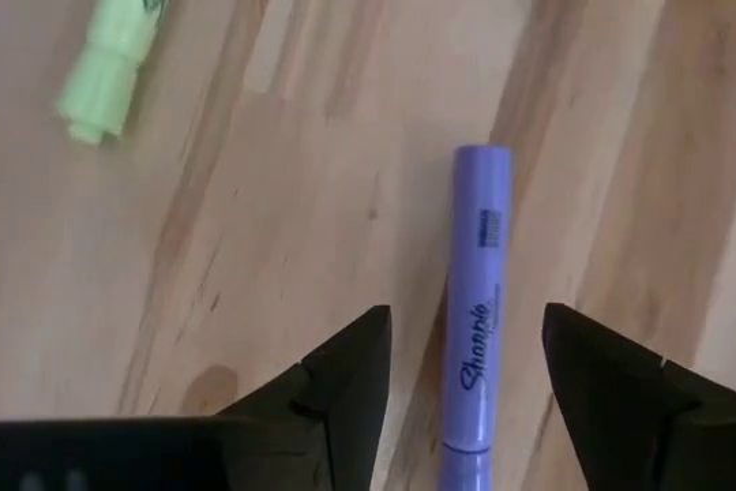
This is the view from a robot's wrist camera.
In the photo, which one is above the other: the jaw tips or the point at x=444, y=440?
the jaw tips

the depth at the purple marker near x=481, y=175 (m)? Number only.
0.135

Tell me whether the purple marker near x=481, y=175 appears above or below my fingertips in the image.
above

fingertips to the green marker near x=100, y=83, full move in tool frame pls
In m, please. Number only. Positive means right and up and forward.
[-0.117, +0.055, +0.053]

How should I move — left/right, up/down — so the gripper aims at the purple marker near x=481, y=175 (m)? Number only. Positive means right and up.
[+0.005, +0.028]

